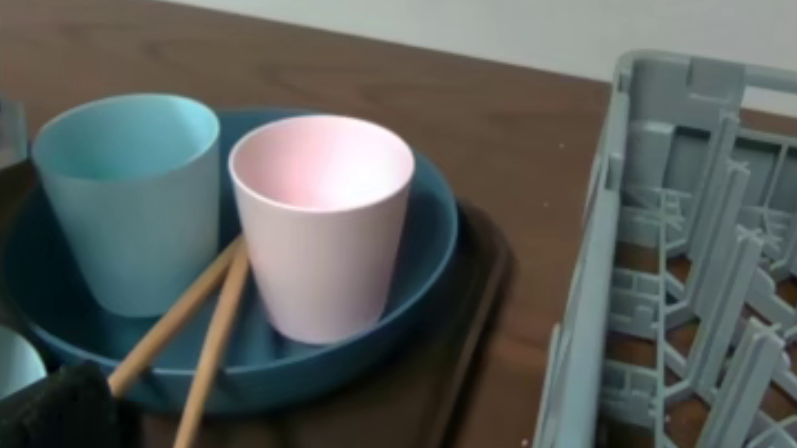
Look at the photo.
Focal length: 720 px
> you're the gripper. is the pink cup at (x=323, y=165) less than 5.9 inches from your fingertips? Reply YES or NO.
NO
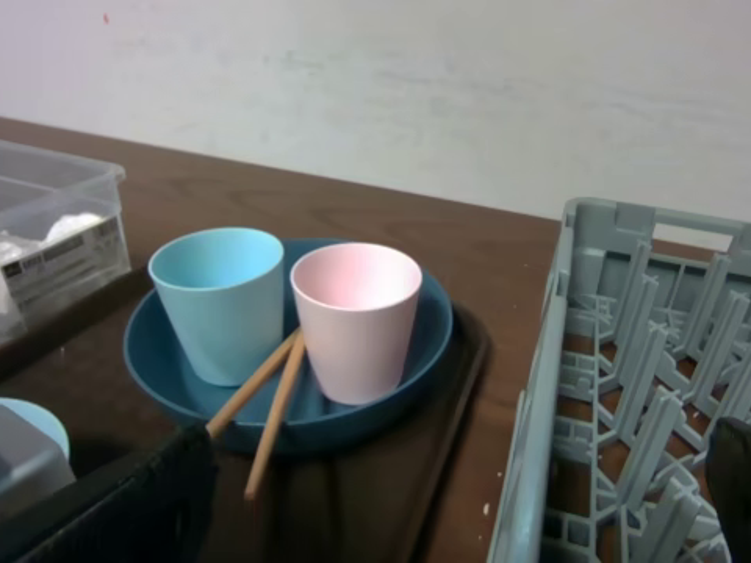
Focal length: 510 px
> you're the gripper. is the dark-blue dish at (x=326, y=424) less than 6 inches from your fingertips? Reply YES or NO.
NO
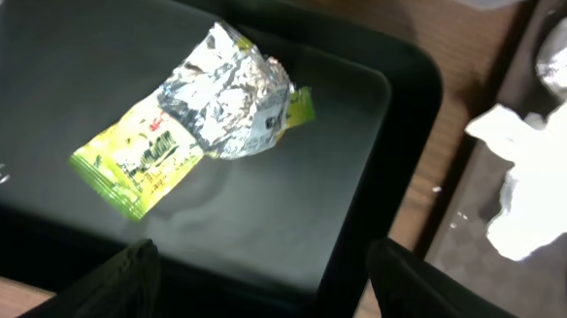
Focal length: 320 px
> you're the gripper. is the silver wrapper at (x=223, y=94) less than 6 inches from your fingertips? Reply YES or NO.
YES
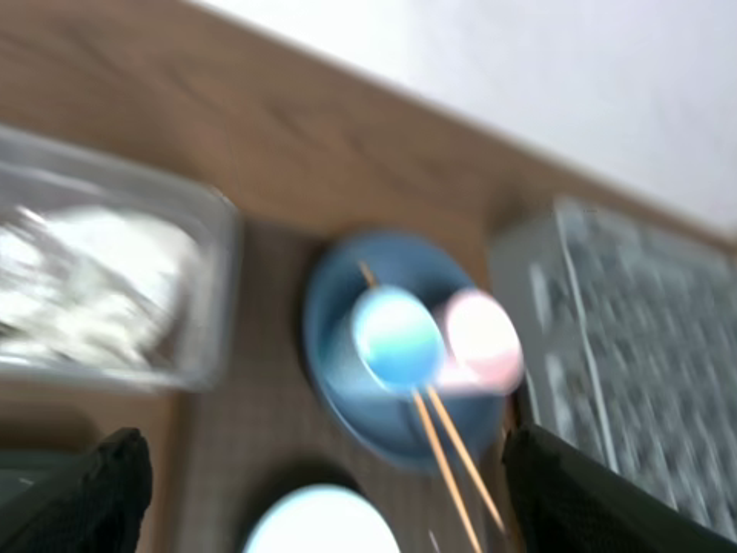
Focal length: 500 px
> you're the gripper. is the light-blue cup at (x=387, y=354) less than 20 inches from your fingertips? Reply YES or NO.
YES
